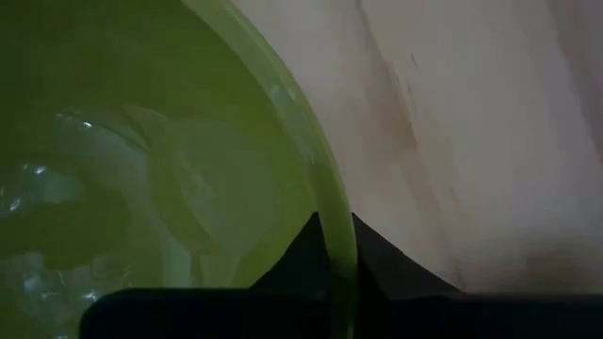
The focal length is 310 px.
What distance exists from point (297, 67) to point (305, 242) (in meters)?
0.209

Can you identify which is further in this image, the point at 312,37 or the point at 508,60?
the point at 312,37

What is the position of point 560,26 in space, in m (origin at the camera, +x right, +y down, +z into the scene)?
(0.173, -0.097, 0.203)

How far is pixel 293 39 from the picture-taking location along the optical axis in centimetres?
25.6

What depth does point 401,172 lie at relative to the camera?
245 mm

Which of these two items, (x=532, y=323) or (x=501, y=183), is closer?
(x=532, y=323)

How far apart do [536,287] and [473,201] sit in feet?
0.256

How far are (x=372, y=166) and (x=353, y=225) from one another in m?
0.165

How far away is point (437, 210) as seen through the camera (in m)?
0.240

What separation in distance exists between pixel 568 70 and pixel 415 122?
103 mm

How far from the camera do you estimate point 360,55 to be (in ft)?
0.796

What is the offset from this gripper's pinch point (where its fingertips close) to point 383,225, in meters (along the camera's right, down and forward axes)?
(0.057, 0.027, 0.145)

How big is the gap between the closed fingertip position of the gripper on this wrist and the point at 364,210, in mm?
154

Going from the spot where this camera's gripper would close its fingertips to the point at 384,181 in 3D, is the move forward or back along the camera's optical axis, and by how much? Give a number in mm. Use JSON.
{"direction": "forward", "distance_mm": 140}

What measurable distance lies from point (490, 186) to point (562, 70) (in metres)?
0.091

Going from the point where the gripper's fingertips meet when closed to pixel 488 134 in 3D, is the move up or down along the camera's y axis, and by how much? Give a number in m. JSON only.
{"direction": "up", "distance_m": 0.045}

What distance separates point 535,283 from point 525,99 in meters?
0.137

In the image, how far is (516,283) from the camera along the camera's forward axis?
9.05 inches

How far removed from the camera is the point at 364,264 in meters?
0.069

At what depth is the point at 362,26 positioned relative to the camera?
0.786ft

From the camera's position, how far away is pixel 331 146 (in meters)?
0.258

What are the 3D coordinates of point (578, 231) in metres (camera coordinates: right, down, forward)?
(0.196, 0.043, 0.214)

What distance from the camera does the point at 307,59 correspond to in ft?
0.836

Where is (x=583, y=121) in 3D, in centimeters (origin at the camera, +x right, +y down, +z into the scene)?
(19.2, -3.3, 20.6)
